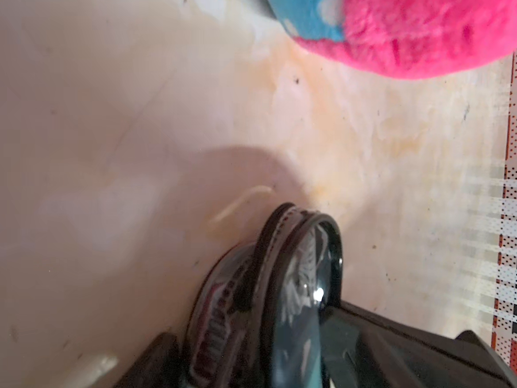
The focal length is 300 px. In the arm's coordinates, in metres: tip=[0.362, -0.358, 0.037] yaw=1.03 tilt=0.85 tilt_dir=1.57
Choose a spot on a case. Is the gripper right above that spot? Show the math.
Case: pixel (293, 284)
Where the gripper would land: (266, 348)
Error right in the image ≈ 0.008 m
Error up in the image ≈ 0.019 m
Image right, in the arm's axes = (cos(yaw), sin(yaw)) = (cos(1.03), sin(1.03)) = (0.515, 0.857)
Image up, in the arm's axes = (-sin(yaw), cos(yaw)) = (-0.857, 0.515)
Move = error right · image right + error up · image up = 0.008 · (0.515, 0.857) + 0.019 · (-0.857, 0.515) = (-0.012, 0.017) m
Goal = tip + move = (0.362, -0.358) + (-0.012, 0.017) = (0.350, -0.341) m
Distance to move = √((-0.012)² + 0.017²) = 0.021 m
Lined up (within 0.02 m)? 0.021 ≥ 0.02, so no
